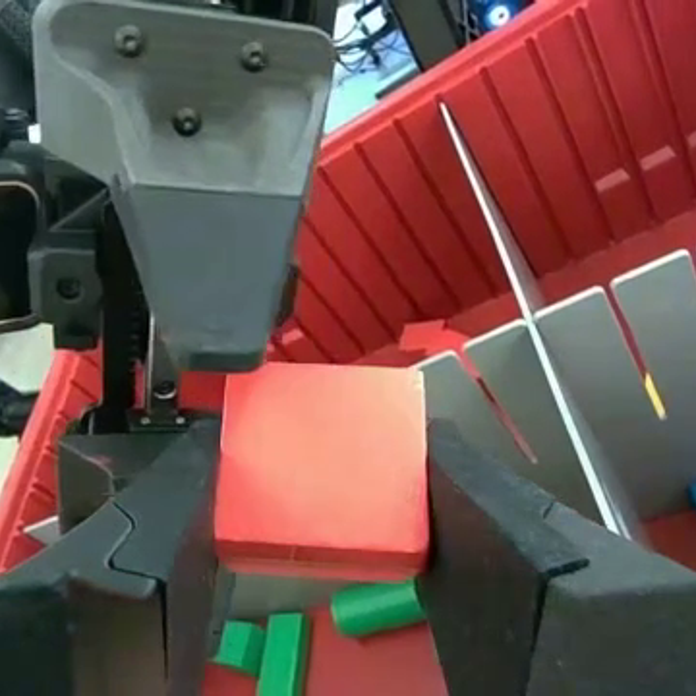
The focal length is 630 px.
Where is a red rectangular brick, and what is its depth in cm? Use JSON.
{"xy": [321, 470], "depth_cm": 9.6}
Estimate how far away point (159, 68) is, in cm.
13.1
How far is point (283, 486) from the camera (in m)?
0.096
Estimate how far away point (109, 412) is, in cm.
20.2
